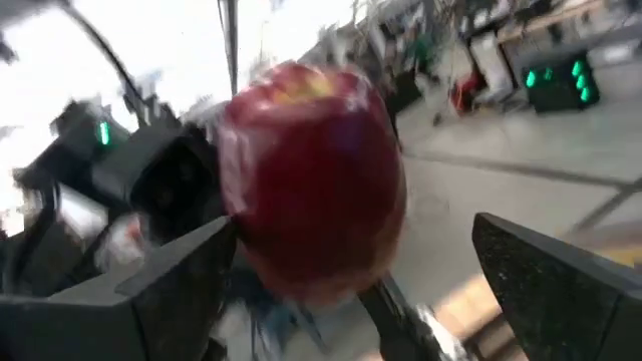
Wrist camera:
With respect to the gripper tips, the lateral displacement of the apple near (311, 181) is 0.013 m left.
